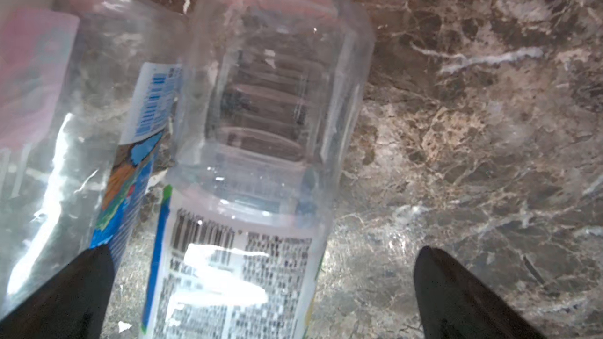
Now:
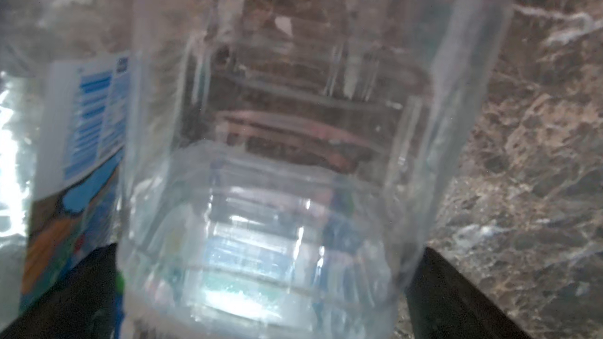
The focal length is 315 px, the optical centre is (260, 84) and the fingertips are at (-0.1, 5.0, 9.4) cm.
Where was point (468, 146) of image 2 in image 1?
[397, 144]
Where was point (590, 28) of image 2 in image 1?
[465, 64]
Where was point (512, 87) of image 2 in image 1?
[421, 102]
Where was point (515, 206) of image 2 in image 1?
[434, 190]
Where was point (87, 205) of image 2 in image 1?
[140, 162]
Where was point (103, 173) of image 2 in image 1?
[152, 141]
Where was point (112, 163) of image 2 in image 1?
[157, 137]
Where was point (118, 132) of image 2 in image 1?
[163, 116]
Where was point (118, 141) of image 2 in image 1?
[162, 123]
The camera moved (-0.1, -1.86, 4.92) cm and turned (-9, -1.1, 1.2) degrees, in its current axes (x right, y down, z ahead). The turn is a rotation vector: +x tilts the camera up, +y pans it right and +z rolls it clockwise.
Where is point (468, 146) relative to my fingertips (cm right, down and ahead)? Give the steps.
Same point in image 1: (397, 144)
Lens distortion: small
Corrected for the turn = (397, 144) rotated by (9, 1.1, -1.2) degrees = (403, 91)
Shift in x = 403 - 468 = -65 px
Pixels from centre = 403 - 260 = 143 px
Depth = (focal length * move right - pixels from centre * move ahead) / shift = (315 * (-0.1) - 143 * 4.92) / (-65) = (-31.5 - 703.56) / (-65) = -735.06 / (-65) = 11.3 cm
Right of the camera = (x - centre x) * depth / focal length = (468 - 260) * 11.3 / 315 = 7.5 cm
Down from the camera = (y - centre y) * depth / focal length = (146 - 84) * 11.3 / 315 = 2.2 cm
Offset = (right, down, depth) - fingertips = (7.5, 2.2, 11.3) - (-0.1, 5.0, 9.4) = (7.6, -2.8, 1.9) cm
Between the fingers? no
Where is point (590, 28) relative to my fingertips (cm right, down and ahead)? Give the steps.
Same point in image 1: (465, 64)
Lens distortion: small
Corrected for the turn = (465, 64) rotated by (9, 1.1, -1.2) degrees = (478, 8)
Shift in x = 478 - 590 = -112 px
Pixels from centre = 478 - 260 = 218 px
Depth = (focal length * move right - pixels from centre * move ahead) / shift = (315 * (-0.1) - 218 * 4.92) / (-112) = (-31.5 - 1072.56) / (-112) = -1104.06 / (-112) = 9.9 cm
Right of the camera = (x - centre x) * depth / focal length = (590 - 260) * 9.9 / 315 = 10.4 cm
Down from the camera = (y - centre y) * depth / focal length = (28 - 84) * 9.9 / 315 = -1.8 cm
Offset = (right, down, depth) - fingertips = (10.4, -1.8, 9.9) - (-0.1, 5.0, 9.4) = (10.5, -6.8, 0.5) cm
Between the fingers? no
